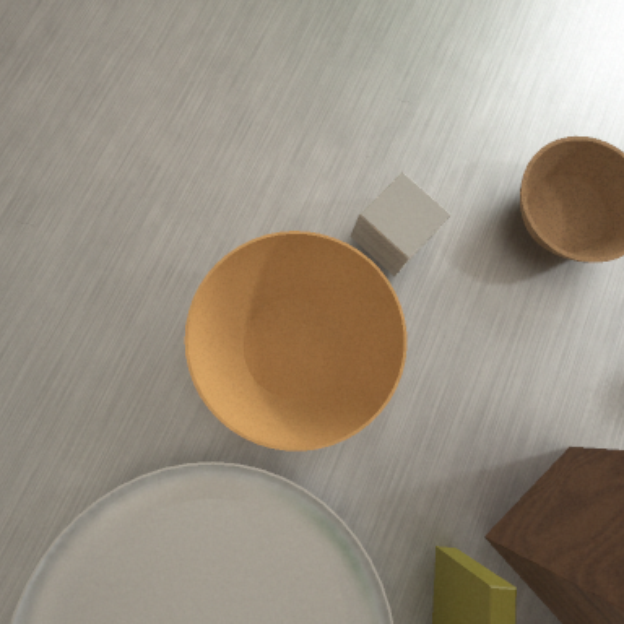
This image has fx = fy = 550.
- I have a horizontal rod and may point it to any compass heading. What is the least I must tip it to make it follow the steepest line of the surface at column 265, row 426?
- 57°.
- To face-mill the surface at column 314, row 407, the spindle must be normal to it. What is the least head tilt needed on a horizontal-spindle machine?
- 47°.
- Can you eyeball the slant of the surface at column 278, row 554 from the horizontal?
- 0°.
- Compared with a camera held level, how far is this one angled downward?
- 78°.
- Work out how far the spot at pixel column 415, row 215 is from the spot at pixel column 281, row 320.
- 4 in.
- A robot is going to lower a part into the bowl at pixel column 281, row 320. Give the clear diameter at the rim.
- 5 in.
